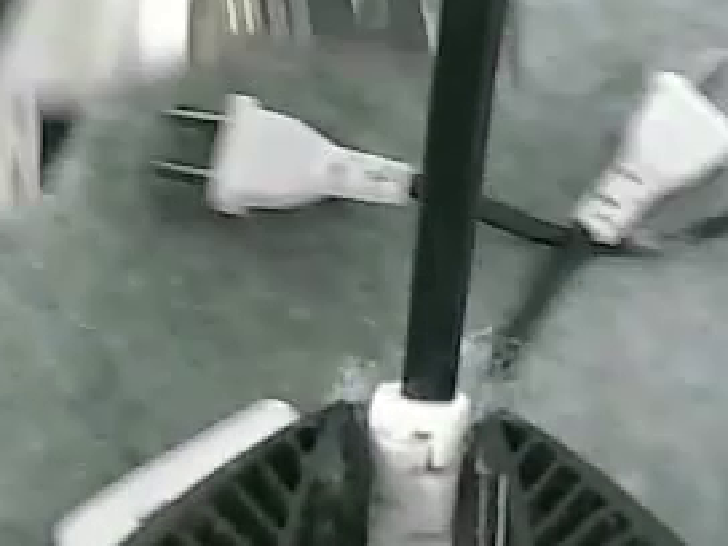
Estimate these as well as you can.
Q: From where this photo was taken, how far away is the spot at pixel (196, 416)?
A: Roughly 0.247 m.
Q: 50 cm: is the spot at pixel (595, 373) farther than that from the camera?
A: Nope.
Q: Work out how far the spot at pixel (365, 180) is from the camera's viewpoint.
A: Roughly 0.256 m.
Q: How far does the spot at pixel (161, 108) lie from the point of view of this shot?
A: Roughly 0.260 m.
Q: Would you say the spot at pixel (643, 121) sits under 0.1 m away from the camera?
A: Nope.
